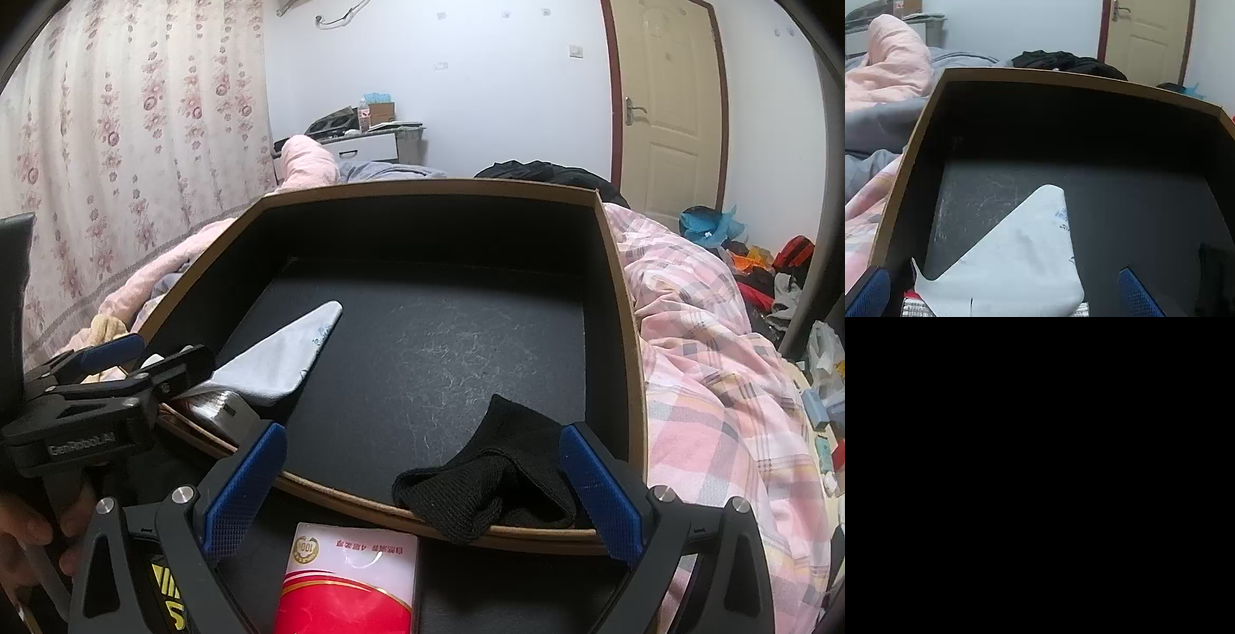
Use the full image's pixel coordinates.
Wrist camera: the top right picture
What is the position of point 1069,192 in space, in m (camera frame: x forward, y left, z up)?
(0.250, -0.027, -0.031)

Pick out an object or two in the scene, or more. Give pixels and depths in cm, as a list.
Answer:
- black-lined cardboard box [1087,120]: 27.7 cm
- grey sock [1018,277]: 17.7 cm

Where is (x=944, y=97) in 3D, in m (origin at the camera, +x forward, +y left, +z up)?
(0.228, 0.084, 0.057)

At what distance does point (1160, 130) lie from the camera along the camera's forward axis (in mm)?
290

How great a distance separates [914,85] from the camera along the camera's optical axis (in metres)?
0.411

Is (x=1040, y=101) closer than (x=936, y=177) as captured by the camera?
No

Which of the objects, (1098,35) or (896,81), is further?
(1098,35)

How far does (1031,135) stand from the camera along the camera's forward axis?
0.288 metres

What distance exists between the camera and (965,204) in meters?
0.223

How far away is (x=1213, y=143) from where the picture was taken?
0.940ft

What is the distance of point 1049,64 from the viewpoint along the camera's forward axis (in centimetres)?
100.3

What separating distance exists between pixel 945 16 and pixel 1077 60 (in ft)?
4.330

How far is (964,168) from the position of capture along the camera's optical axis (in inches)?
9.99

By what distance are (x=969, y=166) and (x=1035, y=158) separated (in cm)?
6.7

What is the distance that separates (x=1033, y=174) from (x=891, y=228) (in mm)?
159

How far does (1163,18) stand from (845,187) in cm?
260.5

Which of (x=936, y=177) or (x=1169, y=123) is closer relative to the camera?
(x=936, y=177)

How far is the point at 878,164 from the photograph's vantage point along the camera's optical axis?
0.907ft
